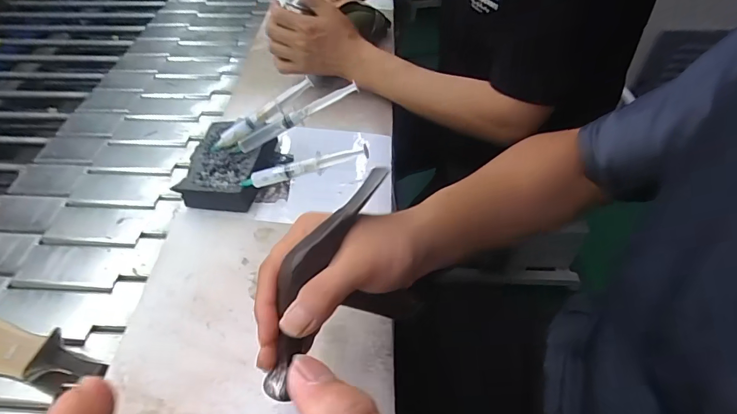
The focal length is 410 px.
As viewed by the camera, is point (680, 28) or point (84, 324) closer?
point (84, 324)

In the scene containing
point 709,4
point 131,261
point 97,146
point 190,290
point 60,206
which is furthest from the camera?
point 709,4

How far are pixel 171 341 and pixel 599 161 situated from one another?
1.389ft

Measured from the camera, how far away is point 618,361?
364mm

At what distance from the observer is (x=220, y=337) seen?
0.380m

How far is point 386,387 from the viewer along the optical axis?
1.173ft

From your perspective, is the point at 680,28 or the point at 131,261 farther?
the point at 680,28

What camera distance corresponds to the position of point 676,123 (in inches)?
11.94

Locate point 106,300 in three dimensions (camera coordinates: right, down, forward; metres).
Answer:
(-0.300, 0.107, 0.473)

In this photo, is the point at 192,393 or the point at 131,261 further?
the point at 131,261

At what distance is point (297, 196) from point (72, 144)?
42.1 centimetres

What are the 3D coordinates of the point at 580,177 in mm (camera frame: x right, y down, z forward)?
(200, -28, 390)

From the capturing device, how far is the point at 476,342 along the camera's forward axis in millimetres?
523

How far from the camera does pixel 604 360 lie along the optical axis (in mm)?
379

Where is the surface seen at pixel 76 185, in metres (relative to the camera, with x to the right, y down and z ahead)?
(-0.419, -0.031, 0.592)

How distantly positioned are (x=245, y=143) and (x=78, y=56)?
609 mm

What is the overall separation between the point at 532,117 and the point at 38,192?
0.690 metres

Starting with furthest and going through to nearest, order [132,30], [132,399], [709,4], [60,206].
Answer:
[709,4], [132,30], [60,206], [132,399]

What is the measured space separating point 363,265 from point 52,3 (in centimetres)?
123.0

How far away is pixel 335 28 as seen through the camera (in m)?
0.566

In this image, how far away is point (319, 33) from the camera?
56.1 centimetres

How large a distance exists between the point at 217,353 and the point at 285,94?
293mm

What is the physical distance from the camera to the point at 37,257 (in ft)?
1.678
